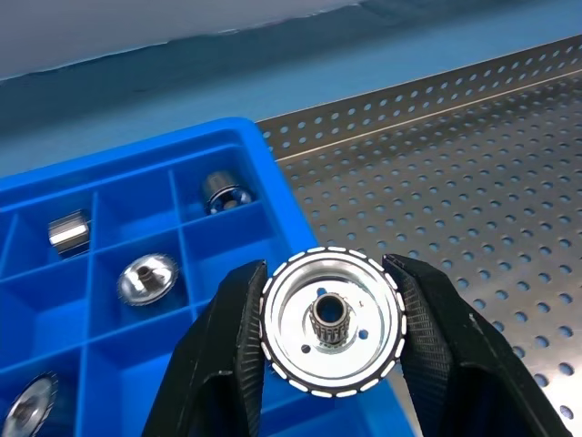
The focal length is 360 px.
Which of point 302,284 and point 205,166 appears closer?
point 302,284

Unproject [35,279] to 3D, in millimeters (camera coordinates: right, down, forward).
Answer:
(-145, 33, 198)

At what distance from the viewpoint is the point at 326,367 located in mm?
81

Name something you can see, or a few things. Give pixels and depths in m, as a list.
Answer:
- toothed metal roller (334, 319): 0.084 m

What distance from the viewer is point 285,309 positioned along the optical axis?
89 millimetres

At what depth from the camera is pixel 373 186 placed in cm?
29.4

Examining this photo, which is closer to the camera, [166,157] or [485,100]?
[166,157]

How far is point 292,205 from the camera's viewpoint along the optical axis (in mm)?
202

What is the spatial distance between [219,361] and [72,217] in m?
0.212

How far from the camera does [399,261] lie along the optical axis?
0.095m

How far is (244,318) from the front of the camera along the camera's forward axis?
0.076m

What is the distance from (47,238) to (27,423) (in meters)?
0.124

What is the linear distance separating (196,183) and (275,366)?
0.655 feet

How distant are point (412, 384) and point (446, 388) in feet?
0.064

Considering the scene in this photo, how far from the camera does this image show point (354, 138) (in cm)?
33.8

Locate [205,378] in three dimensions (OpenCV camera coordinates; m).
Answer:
(-0.015, 0.027, 0.061)

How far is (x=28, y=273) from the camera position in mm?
195

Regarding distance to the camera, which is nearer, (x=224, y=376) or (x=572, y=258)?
(x=224, y=376)
